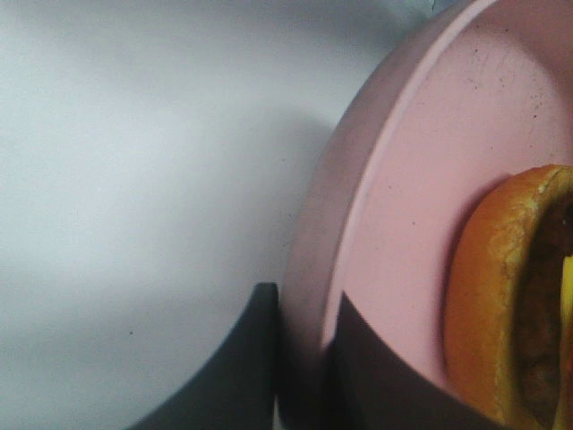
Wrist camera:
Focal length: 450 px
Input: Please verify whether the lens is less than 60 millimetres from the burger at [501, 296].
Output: No.
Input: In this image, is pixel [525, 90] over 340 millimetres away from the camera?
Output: No.
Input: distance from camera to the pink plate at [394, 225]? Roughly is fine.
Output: About 151 millimetres from the camera.
